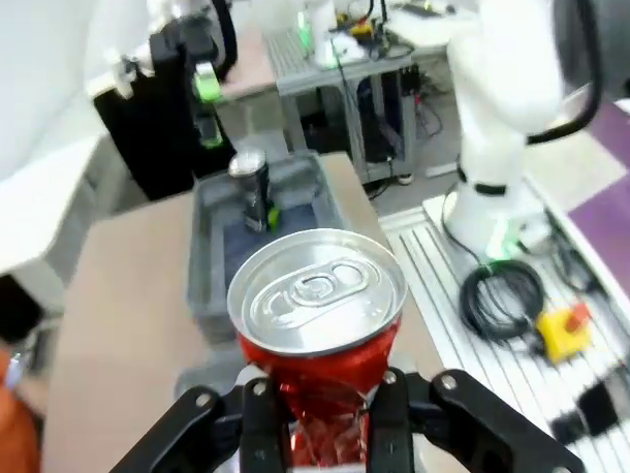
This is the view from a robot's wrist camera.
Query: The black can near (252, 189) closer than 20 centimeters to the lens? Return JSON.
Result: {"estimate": false}
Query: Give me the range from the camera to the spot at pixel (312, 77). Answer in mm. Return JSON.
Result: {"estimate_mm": 1497}
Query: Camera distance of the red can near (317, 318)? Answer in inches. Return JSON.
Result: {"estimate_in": 3.8}
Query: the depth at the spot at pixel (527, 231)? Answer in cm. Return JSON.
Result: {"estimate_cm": 63.4}
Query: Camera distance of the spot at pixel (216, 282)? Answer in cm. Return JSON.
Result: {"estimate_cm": 55.2}
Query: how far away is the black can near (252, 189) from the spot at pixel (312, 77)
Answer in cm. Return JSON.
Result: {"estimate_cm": 112.0}
